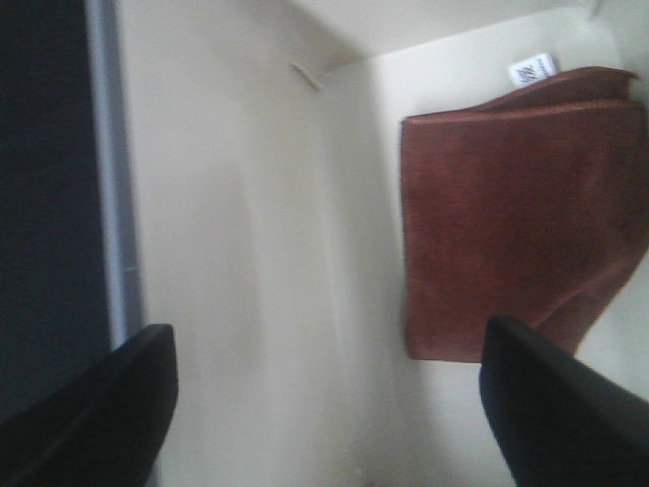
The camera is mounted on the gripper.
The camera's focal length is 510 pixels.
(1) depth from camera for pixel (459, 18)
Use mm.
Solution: It's roughly 347 millimeters from the lens.
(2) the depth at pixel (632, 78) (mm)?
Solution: Depth: 313 millimeters.
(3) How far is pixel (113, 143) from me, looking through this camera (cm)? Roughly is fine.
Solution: Maybe 19 centimeters.
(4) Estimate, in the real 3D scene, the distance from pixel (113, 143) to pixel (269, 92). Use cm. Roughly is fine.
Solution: Approximately 16 centimeters.
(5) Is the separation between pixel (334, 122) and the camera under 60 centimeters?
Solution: yep
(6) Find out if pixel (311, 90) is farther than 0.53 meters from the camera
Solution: nope
